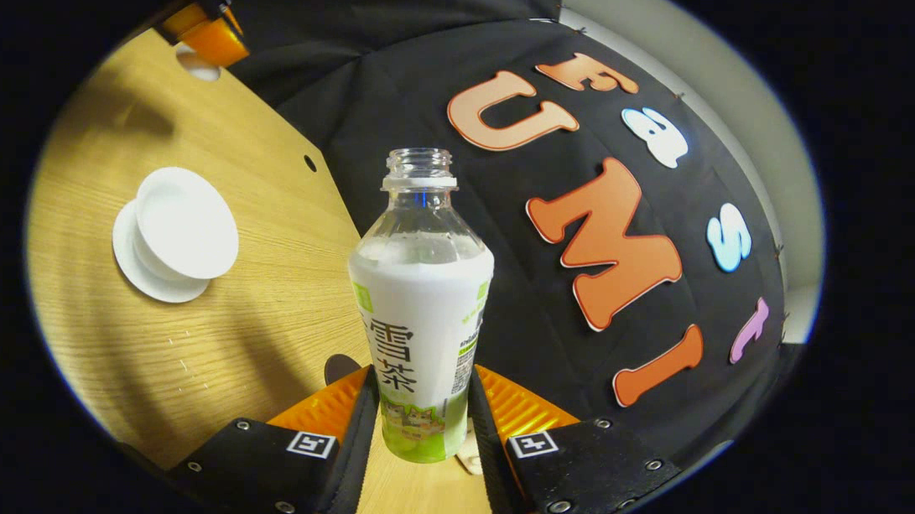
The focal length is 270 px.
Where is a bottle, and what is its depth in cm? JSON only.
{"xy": [420, 263], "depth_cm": 7.9}
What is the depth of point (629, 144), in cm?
48.2
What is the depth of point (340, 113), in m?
0.626
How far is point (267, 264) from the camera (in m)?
0.283
